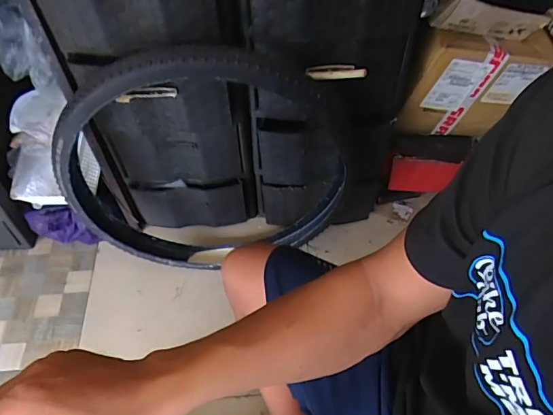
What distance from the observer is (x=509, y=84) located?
1.034 m

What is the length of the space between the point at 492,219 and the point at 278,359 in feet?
0.672

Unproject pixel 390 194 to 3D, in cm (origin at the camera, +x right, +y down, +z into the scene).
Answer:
(34.2, -3.8, 136.9)

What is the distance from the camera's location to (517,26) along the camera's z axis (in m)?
0.971

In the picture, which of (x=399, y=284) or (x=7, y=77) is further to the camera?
(x=7, y=77)

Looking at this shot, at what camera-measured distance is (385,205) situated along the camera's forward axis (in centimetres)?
137.2

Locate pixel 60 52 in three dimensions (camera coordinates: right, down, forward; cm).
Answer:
(-41.2, -29.5, 87.4)

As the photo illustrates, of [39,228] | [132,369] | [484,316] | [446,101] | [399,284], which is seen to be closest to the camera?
[484,316]

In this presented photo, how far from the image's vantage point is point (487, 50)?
964 millimetres

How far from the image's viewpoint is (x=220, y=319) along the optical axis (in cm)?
120.7

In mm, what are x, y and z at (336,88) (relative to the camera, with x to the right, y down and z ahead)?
(120, -237, 917)

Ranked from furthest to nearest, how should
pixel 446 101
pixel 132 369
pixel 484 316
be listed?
pixel 446 101
pixel 132 369
pixel 484 316

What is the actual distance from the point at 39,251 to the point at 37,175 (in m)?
0.265

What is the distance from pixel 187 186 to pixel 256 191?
192 millimetres

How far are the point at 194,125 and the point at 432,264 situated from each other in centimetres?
71.4

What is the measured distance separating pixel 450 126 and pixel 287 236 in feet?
1.658

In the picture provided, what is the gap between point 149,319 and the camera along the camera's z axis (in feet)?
3.904

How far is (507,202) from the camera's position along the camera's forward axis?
0.915 feet

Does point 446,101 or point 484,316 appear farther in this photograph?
point 446,101

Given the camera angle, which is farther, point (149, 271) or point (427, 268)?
point (149, 271)

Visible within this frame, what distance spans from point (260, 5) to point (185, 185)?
544 millimetres

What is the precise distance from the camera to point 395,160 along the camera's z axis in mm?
1237

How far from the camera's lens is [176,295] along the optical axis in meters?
1.227
